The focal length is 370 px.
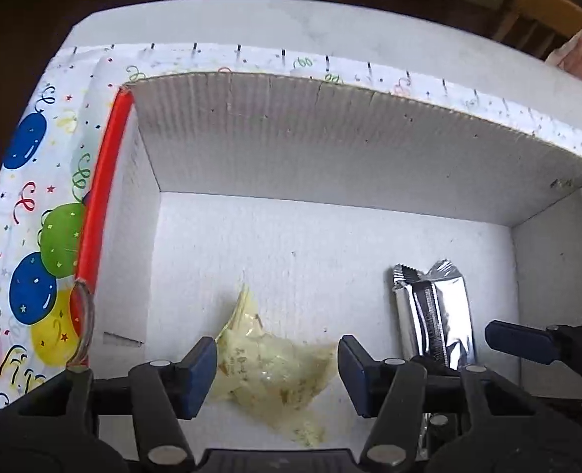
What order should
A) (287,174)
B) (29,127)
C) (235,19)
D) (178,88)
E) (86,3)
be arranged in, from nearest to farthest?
(178,88)
(287,174)
(29,127)
(235,19)
(86,3)

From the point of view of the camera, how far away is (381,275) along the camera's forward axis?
0.243 m

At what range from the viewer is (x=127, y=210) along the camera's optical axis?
15.9 cm

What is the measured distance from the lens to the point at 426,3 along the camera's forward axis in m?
1.489

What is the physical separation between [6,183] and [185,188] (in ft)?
0.492

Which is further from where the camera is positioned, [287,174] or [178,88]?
[287,174]

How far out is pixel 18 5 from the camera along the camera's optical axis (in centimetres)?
121.8

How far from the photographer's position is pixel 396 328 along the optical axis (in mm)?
233

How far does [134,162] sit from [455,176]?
0.181 metres

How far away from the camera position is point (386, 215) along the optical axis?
0.257 m

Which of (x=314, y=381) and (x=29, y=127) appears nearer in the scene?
(x=314, y=381)

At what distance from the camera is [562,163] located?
182 millimetres

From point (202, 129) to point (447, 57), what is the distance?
11.51 inches

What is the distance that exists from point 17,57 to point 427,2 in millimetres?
1883

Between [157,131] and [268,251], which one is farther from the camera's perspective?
[268,251]

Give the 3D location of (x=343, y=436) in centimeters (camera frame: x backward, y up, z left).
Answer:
(-20.6, -12.2, -3.3)

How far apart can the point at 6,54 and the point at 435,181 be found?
68.87 inches

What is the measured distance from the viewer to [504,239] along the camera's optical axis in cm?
26.9

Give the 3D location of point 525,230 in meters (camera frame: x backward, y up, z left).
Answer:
(-0.256, 0.007, -0.187)

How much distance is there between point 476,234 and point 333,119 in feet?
0.533

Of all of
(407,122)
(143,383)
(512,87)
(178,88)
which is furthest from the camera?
(512,87)

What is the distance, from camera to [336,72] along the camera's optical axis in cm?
29.9

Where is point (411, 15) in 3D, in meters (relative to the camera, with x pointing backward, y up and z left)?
(-1.430, 1.012, -0.554)
